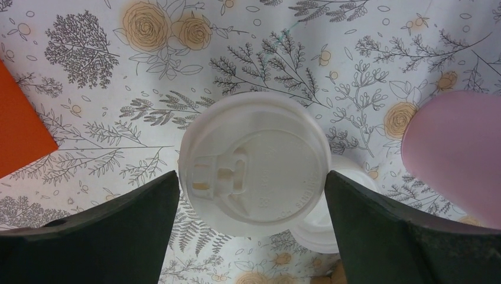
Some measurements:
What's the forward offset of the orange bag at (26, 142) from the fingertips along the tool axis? 6.4 centimetres
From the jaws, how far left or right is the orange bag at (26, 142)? left: 20.1 centimetres
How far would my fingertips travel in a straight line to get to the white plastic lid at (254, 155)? 1.9 centimetres
